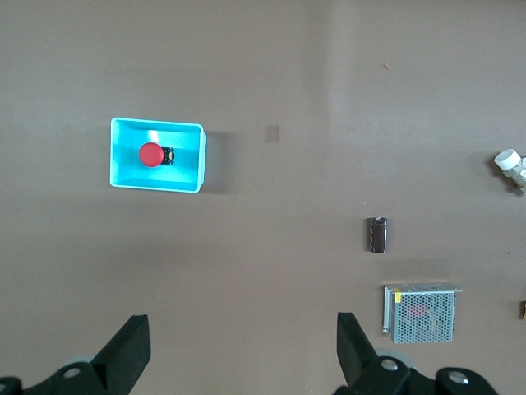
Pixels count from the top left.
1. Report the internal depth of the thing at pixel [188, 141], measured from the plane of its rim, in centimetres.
6.7
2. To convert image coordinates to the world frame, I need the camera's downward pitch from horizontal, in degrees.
82
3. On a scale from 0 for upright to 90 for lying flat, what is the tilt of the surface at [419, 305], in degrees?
88
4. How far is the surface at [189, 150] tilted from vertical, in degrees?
89
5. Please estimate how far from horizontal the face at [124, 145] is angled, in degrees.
83
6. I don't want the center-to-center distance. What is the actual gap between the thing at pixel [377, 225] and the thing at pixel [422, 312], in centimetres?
7.0
